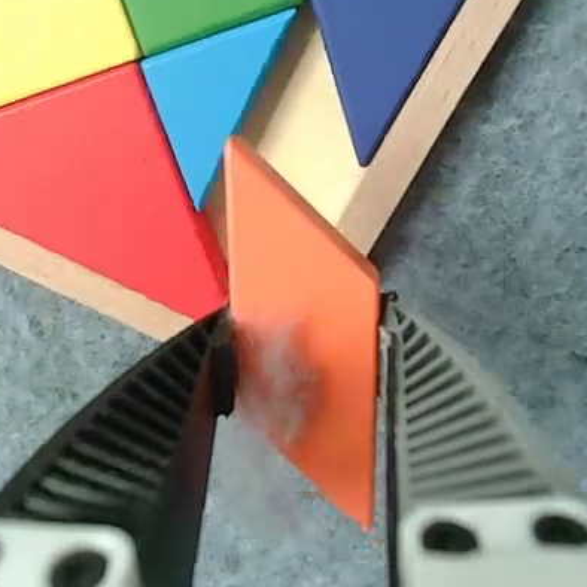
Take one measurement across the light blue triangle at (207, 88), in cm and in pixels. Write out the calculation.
Real size ≈ 2.3 cm
Edges: (146, 58), (246, 108)
Size in pixels = sqrt((246 - 146)^2 + (108 - 58)^2) = 112 px
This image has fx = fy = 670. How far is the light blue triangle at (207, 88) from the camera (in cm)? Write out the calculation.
Distance = focal length * real size / size in pixels = 670 * 2.3 / 112 = 13.8 cm
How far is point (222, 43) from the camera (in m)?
0.136
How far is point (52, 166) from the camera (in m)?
0.149
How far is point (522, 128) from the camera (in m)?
0.146
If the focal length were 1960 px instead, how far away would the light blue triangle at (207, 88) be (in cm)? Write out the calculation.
Distance = focal length * real size / size in pixels = 1960 * 2.3 / 112 = 40.2 cm
